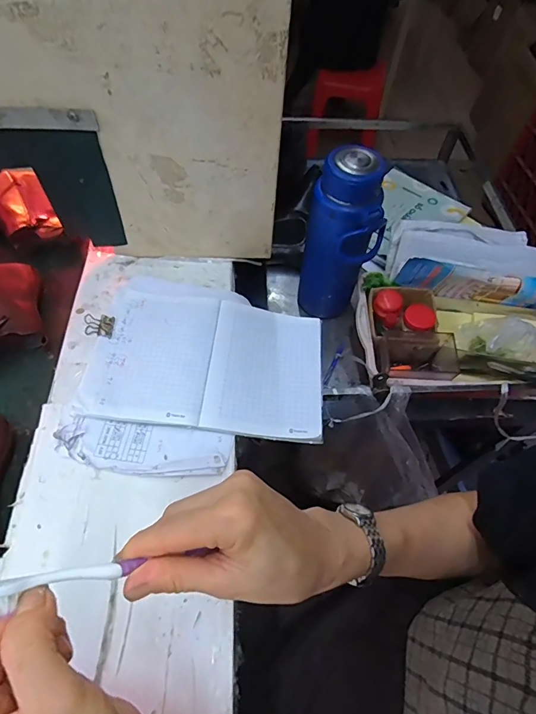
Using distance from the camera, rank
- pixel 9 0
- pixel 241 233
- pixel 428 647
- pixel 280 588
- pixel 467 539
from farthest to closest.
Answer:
pixel 241 233, pixel 9 0, pixel 467 539, pixel 428 647, pixel 280 588

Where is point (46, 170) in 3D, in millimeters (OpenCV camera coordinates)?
(-284, -238, 523)

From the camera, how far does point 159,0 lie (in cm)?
38.5

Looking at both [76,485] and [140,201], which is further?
[140,201]

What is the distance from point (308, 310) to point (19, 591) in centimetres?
61.4

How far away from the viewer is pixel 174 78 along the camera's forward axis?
44.2 centimetres

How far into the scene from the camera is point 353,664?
381 mm

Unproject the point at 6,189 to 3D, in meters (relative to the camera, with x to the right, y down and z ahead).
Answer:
(-0.437, -0.280, 0.684)

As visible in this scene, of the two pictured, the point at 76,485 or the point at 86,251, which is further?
the point at 86,251

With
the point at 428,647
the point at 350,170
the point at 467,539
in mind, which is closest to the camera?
the point at 428,647

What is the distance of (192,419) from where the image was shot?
1.659 feet

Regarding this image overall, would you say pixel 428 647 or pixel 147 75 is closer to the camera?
pixel 428 647

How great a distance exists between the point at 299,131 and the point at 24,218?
0.587 meters

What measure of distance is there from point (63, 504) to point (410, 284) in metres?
0.584

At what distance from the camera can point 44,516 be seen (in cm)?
44.5

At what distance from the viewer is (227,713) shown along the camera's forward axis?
0.372 meters

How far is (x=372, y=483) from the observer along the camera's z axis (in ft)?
2.588

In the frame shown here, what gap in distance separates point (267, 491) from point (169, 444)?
10.19 inches

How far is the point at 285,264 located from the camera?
80.6 centimetres

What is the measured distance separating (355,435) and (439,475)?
0.551m

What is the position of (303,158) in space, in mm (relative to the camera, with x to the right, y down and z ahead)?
(85, -471, 972)

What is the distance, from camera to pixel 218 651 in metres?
0.396

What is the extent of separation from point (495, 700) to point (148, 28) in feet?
1.945
